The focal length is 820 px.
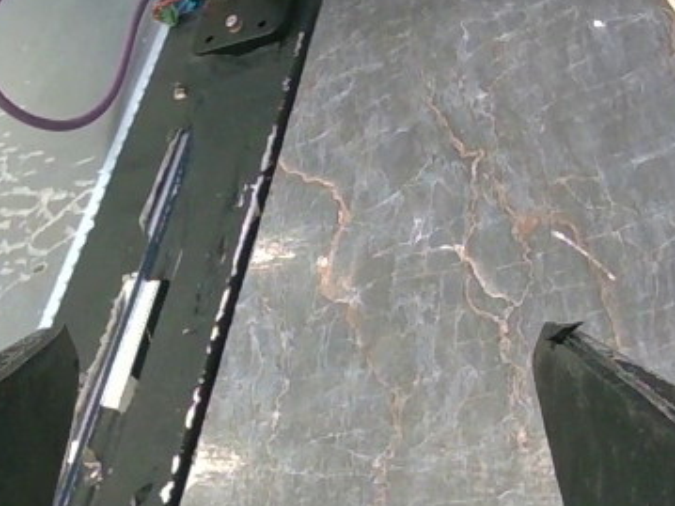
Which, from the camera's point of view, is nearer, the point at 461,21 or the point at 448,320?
the point at 448,320

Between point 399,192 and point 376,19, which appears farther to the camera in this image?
point 376,19

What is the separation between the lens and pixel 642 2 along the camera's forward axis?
1.166 feet

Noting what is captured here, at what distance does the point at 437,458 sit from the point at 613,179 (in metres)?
0.126

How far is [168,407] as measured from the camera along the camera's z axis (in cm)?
36.6

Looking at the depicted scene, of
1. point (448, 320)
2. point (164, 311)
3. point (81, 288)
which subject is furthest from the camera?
point (81, 288)

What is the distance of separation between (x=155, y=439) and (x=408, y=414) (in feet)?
0.403

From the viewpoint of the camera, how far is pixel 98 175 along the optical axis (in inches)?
19.35

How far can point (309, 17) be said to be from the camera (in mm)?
474

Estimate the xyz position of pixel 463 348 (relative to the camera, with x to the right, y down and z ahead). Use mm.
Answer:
(47, 36, 309)

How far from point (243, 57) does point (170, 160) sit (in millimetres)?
79

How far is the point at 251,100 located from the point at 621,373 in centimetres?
36.8

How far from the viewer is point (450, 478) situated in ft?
0.933

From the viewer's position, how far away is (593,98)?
0.342 m

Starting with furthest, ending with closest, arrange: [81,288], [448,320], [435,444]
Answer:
[81,288], [448,320], [435,444]

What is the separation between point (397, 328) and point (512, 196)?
0.235 feet

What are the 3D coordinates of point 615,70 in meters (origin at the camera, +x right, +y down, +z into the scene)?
(0.117, -0.077, 0.344)

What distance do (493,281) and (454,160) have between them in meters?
0.068

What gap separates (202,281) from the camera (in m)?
0.399

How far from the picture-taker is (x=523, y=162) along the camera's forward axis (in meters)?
0.342

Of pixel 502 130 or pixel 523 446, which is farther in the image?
pixel 502 130

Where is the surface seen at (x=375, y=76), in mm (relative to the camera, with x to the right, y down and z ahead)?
(19, -91, 419)

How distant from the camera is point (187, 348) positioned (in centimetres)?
38.0
